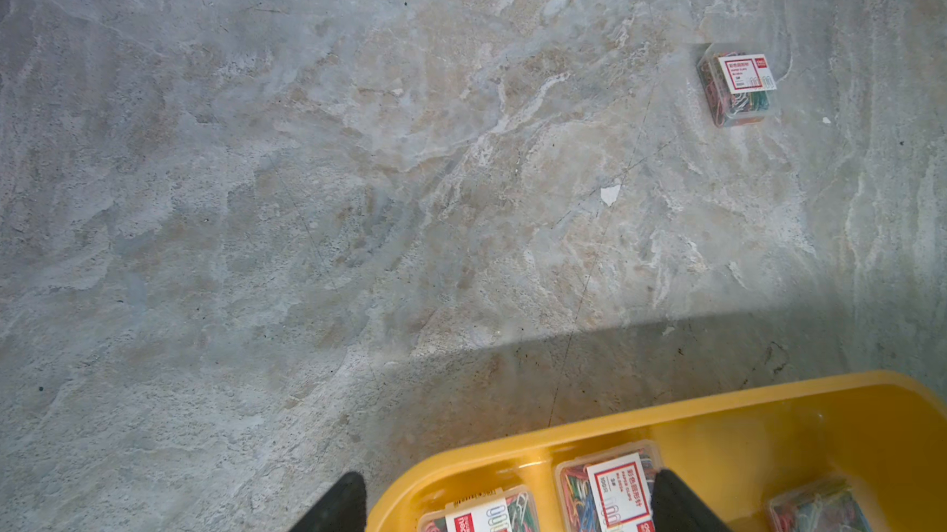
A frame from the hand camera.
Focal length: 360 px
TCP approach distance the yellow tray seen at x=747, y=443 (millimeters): 121
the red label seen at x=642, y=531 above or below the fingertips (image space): below
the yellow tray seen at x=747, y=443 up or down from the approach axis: down
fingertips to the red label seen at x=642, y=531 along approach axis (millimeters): 65
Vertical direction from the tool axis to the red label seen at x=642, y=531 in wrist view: down
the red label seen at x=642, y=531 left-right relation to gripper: right
